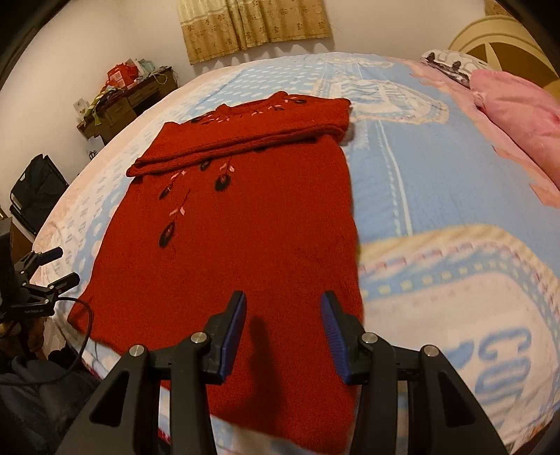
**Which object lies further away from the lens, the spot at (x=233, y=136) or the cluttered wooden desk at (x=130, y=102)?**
The farther one is the cluttered wooden desk at (x=130, y=102).

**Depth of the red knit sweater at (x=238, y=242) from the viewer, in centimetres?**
It's about 18.4 cm away.

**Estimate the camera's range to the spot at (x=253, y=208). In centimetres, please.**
The camera is 20.4 cm from the spot at (x=253, y=208).

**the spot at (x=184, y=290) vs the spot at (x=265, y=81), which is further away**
The spot at (x=265, y=81) is the farther one.

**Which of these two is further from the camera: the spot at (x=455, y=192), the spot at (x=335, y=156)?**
The spot at (x=335, y=156) is the farther one.

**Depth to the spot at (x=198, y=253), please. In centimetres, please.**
Approximately 19.0 cm.

